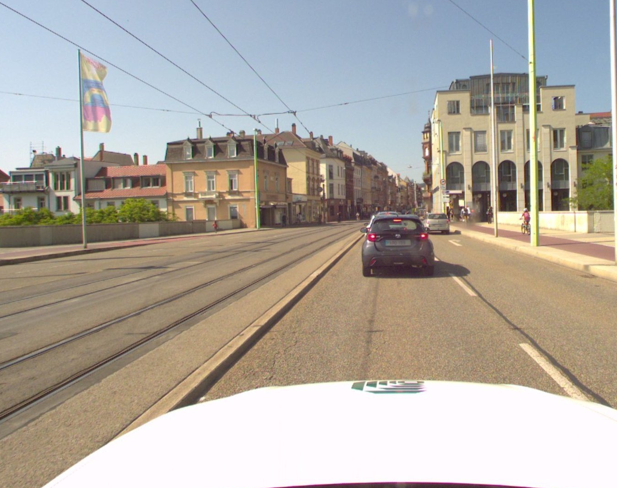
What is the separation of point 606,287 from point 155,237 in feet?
115

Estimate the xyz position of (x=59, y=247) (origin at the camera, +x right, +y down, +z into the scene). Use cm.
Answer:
(-1308, 7, 2666)

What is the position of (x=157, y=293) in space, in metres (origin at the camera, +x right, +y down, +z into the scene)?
(-2.80, 0.91, 9.26)

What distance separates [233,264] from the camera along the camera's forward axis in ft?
45.7

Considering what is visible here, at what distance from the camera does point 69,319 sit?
7.27 meters

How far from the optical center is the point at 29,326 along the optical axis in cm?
686

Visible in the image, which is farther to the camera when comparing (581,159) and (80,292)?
(581,159)

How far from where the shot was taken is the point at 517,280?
30.1 feet

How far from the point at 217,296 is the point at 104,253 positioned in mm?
17142

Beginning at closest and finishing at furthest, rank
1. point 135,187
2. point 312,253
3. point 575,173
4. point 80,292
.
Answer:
1. point 80,292
2. point 312,253
3. point 575,173
4. point 135,187

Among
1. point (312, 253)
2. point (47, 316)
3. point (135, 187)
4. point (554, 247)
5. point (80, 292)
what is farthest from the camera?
point (135, 187)

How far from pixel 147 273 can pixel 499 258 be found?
10.2m

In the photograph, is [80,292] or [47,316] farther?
[80,292]

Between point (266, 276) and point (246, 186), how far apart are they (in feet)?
144

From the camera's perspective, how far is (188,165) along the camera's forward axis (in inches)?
2197

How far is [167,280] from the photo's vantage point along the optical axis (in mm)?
10809

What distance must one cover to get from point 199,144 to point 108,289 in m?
48.1

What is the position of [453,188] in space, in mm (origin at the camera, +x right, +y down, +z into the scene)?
(16212, -6040, 47210)

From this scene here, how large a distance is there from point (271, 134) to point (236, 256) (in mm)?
65621

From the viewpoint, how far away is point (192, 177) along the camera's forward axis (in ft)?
183

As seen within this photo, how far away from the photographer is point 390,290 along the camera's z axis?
8680mm

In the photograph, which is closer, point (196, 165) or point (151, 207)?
point (151, 207)

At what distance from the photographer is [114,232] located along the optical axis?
33714 millimetres
